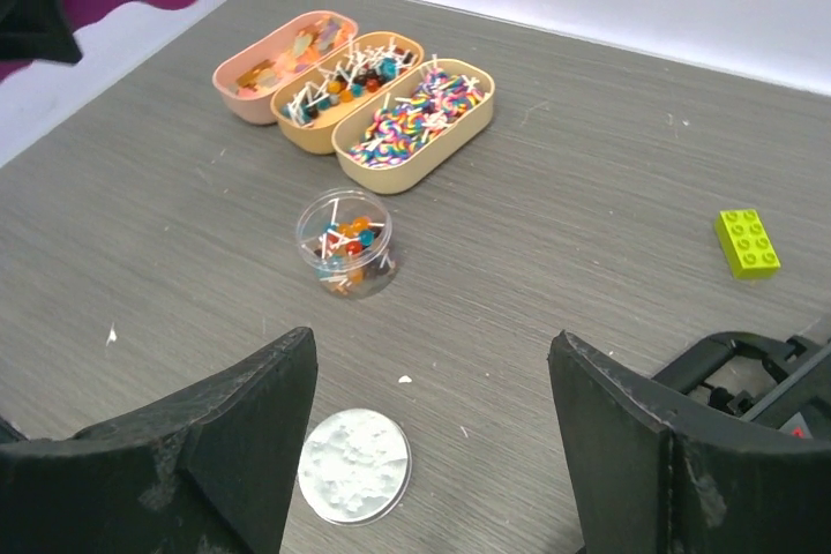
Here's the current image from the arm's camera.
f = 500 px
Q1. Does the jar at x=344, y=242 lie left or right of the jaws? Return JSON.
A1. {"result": "left"}

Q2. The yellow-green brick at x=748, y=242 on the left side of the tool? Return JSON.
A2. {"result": false}

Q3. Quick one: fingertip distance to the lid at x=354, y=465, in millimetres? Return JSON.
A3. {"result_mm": 254}

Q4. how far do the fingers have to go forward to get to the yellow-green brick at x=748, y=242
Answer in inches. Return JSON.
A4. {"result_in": 8.7}

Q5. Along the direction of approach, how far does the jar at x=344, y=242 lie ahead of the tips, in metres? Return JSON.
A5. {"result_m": 0.237}

